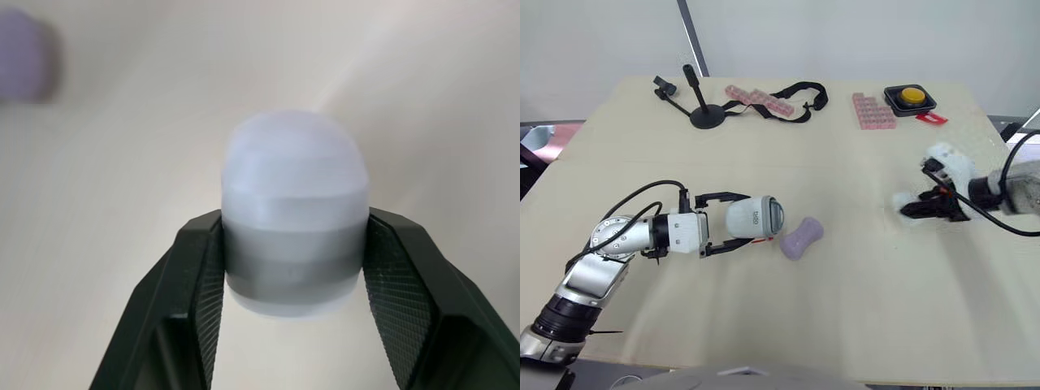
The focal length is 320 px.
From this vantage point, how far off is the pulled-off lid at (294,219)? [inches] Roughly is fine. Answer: Roughly 3 inches.
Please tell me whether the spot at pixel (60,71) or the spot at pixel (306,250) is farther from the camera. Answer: The spot at pixel (60,71) is the more distant one.
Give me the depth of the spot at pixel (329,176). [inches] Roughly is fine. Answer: I'd estimate 3 inches.
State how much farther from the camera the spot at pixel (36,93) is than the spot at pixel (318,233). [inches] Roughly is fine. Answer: By about 4 inches.
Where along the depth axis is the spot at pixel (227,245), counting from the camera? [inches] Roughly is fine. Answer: I'd estimate 3 inches.
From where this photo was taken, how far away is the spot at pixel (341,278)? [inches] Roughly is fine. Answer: Estimated at 3 inches.
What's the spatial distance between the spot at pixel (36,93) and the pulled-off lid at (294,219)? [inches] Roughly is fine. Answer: About 8 inches.
